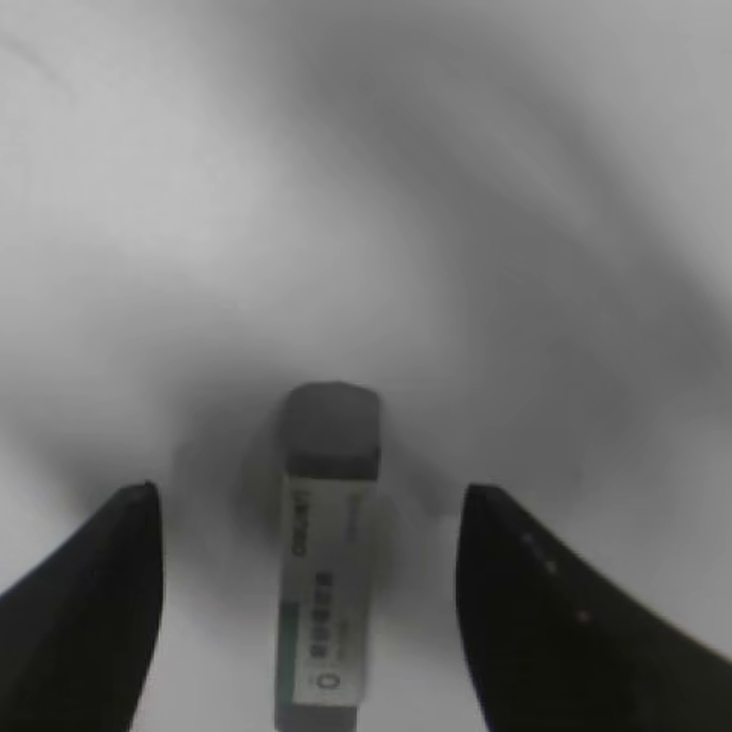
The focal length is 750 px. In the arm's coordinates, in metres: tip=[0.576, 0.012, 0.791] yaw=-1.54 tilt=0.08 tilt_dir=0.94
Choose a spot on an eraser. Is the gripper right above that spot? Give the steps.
Eraser: pixel (327, 558)
Where the gripper would land: (307, 519)
Offset right in the image ≈ 0.003 m
Offset up in the image ≈ -0.007 m
Image right, in the arm's axes = (cos(yaw), sin(yaw)) = (cos(-1.54), sin(-1.54)) = (0.031, -1.000)
Image up, in the arm's axes = (-sin(yaw), cos(yaw)) = (1.000, 0.031)
Move = offset right × image right + offset up × image up = 0.003 × (0.031, -1.000) + (-0.007) × (1.000, 0.031) = (-0.007, -0.003) m
Goal = tip + move = (0.576, 0.012) + (-0.007, -0.003) = (0.569, 0.009) m
Length of the move = √((-0.007)² + (-0.003)²) = 0.008 m
Lined up (within 0.02 m)? 0.008 < 0.02, so yes
